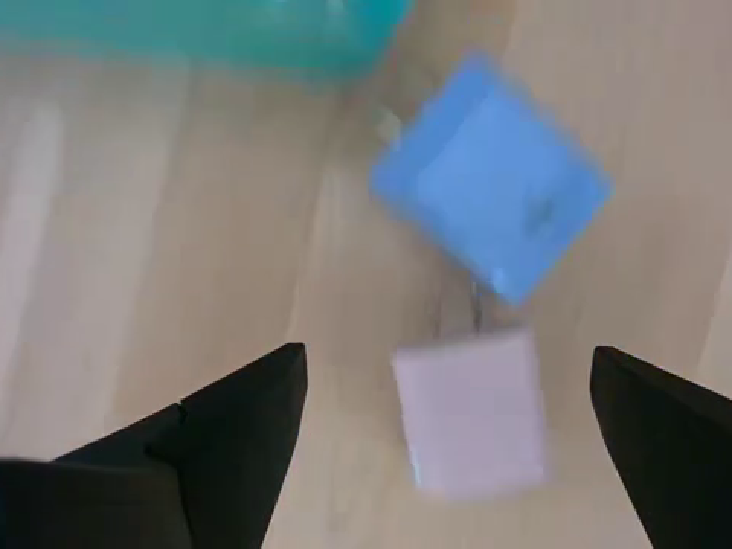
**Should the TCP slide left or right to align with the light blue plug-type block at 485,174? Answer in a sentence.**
That's right.

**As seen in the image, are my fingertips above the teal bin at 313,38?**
No.

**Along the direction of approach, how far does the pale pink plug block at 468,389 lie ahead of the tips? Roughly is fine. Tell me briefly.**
Around 1 in forward.

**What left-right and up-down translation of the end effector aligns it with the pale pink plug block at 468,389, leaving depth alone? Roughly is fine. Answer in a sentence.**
Move 0 in right and 1 in down to align with the pale pink plug block at 468,389.

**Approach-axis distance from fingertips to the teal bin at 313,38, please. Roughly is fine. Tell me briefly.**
About 3 in.

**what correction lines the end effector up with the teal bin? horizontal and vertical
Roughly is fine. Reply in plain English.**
Needs 2 in left and 3 in up to point at the teal bin.

